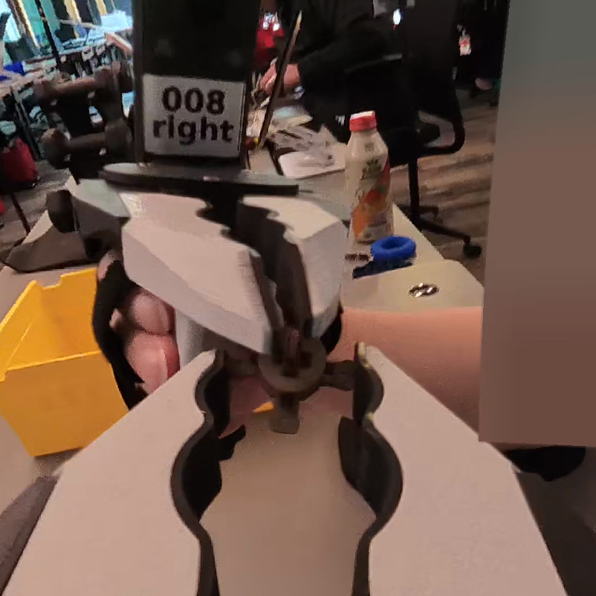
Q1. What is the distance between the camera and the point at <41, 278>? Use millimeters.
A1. Depth: 1100 mm.

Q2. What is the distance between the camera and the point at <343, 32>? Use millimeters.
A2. Depth: 2062 mm.

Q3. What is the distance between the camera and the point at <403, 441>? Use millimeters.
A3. Depth: 98 mm.

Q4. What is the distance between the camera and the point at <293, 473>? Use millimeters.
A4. Depth: 469 mm.

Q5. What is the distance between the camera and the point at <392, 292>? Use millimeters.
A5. Depth: 747 mm.

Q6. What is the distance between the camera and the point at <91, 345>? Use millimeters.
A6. Depth: 721 mm.

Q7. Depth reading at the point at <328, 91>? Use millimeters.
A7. About 2142 mm from the camera.

